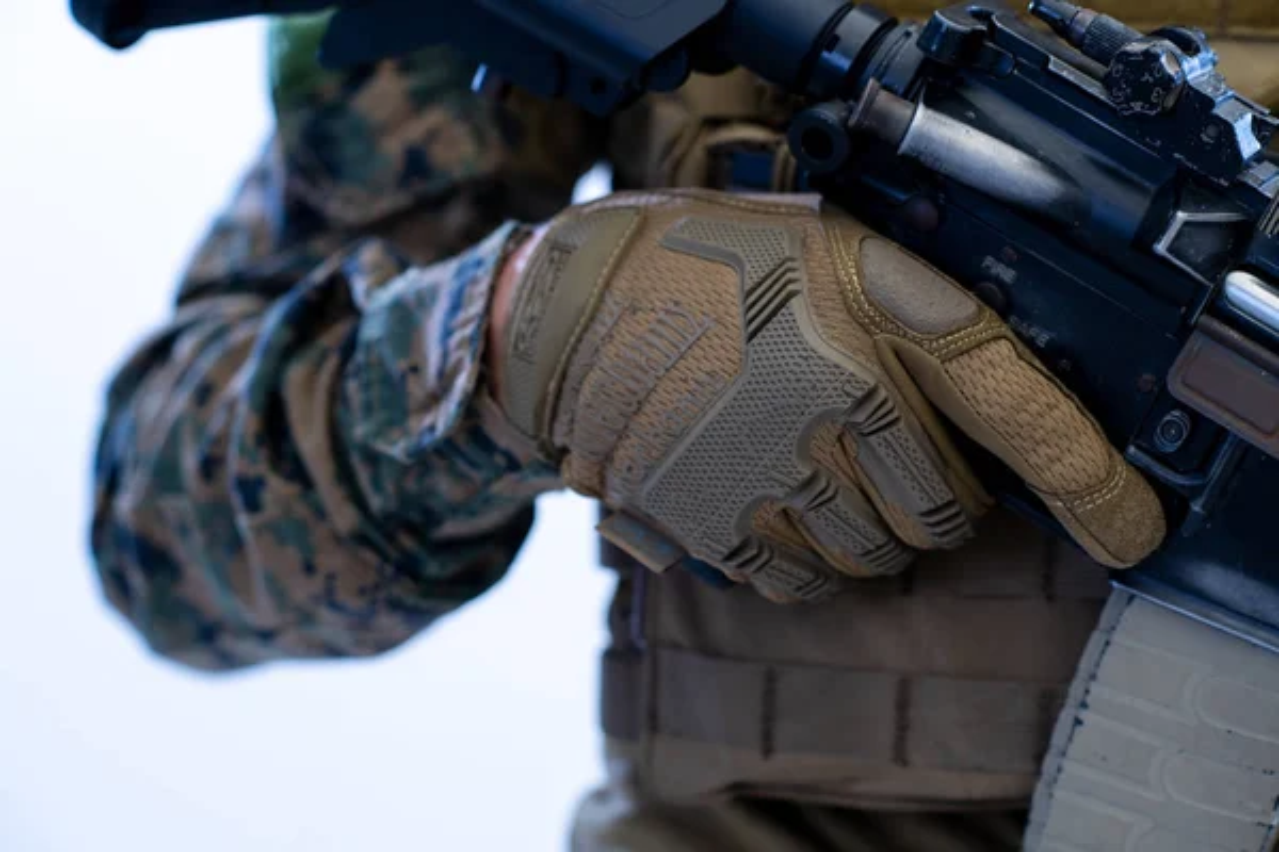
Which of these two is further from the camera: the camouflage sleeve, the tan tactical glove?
The camouflage sleeve
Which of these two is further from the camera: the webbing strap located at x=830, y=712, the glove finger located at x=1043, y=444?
The webbing strap
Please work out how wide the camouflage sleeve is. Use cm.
14.7cm
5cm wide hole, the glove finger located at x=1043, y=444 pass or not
Yes
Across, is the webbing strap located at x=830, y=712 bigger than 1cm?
Yes
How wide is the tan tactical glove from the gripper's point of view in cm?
10.4cm
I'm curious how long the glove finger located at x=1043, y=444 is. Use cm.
8.8cm
